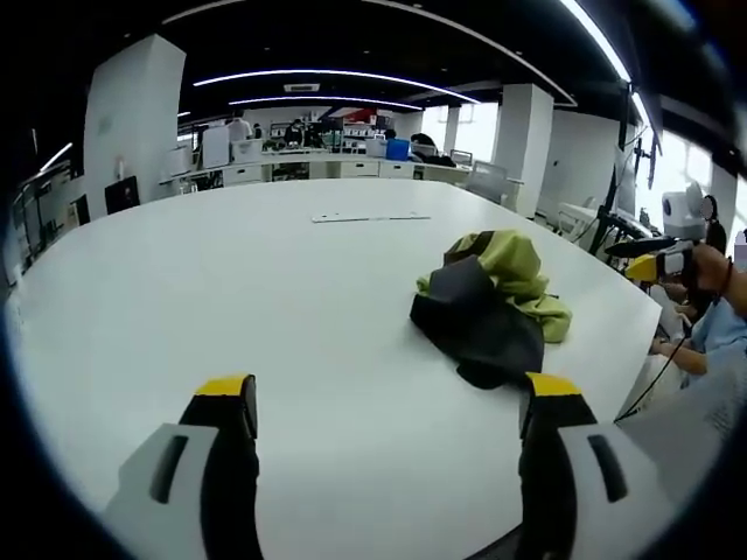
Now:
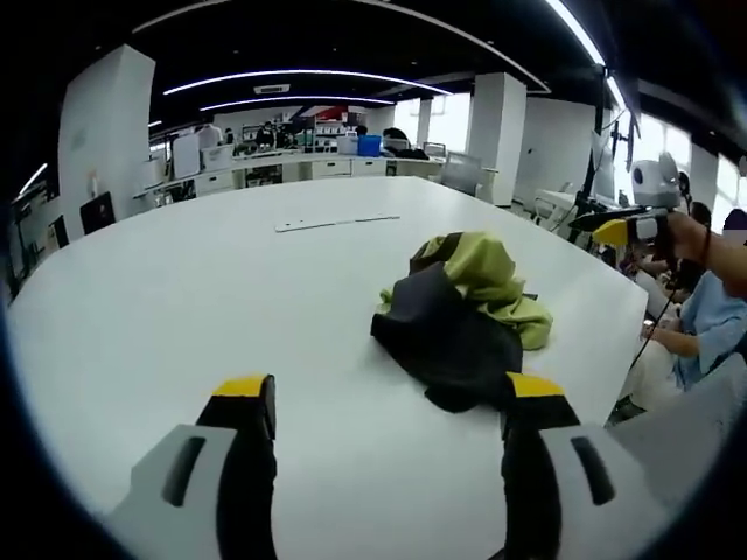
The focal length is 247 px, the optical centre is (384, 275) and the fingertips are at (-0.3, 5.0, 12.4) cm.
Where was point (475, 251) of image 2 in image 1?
[506, 246]
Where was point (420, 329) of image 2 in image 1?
[457, 311]
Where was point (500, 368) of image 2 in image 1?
[524, 355]
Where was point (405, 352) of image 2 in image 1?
[440, 333]
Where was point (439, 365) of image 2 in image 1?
[471, 346]
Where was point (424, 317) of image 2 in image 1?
[462, 300]
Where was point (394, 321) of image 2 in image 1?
[436, 302]
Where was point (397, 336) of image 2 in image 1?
[435, 317]
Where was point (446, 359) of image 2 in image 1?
[477, 341]
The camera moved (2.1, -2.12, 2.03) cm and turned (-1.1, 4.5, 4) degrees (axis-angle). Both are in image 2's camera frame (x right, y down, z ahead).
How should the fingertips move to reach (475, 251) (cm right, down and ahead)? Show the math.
Match in image 1: (506, 246)
Lens distortion: too large to triangulate
Depth ≈ 23.8 cm
Right of the camera ≈ 9.3 cm
Down from the camera ≈ -2.5 cm
Offset = (right, down, depth) - fingertips = (9.3, -2.5, 23.8) - (-0.3, 5.0, 12.4) = (9.6, -7.5, 11.4) cm
Between the fingers? no
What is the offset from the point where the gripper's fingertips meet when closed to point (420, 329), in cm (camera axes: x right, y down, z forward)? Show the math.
Match in image 1: (457, 311)
Lens distortion: small
Corrected for the turn = (457, 311) rotated by (1.1, -4.5, -4) degrees = (438, 301)
Shift in y = 301 - 329 = -28 px
Pixels from centre = 301 - 275 = 26 px
Depth = (focal length · move down - pixels from centre · move ahead) / shift = (247 · (-2.12) - 26 · 2.03) / (-28) = (-523.64 - 52.78) / (-28) = -576.42 / (-28) = 20.6 cm
Right of the camera = (x - centre x) · depth / focal length = (420 - 384) · 20.6 / 247 = 3.0 cm
Down from the camera = (y - centre y) · depth / focal length = (329 - 275) · 20.6 / 247 = 4.5 cm
Offset = (right, down, depth) - fingertips = (3.0, 4.5, 20.6) - (-0.3, 5.0, 12.4) = (3.3, -0.5, 8.2) cm
Between the fingers? no
